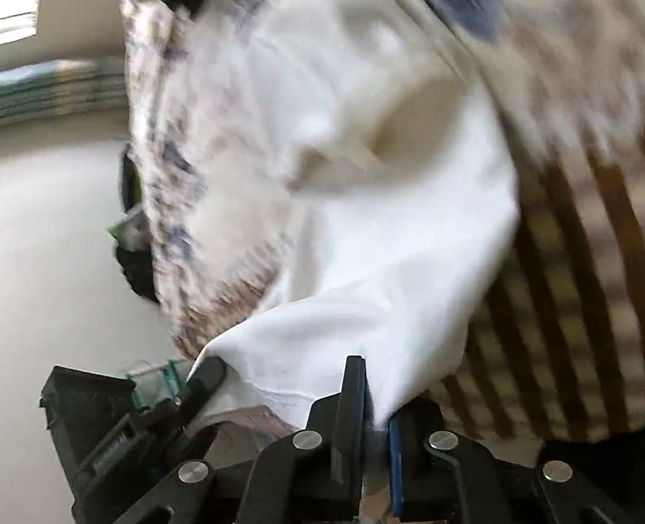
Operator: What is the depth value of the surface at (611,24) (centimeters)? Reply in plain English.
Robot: The estimated depth of the surface at (611,24) from the camera is 8.4 cm.
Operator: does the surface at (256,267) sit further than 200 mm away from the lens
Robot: yes
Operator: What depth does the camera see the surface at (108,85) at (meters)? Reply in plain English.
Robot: The distance from the camera to the surface at (108,85) is 1.629 m.
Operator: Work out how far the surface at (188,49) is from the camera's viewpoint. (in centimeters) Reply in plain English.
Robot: The surface at (188,49) sits 42.5 cm from the camera.
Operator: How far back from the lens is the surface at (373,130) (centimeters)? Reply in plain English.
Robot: Looking through the camera, the surface at (373,130) is about 15.7 cm away.
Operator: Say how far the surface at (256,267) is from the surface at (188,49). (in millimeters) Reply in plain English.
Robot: Going straight from the surface at (256,267) to the surface at (188,49) covers 332 mm.
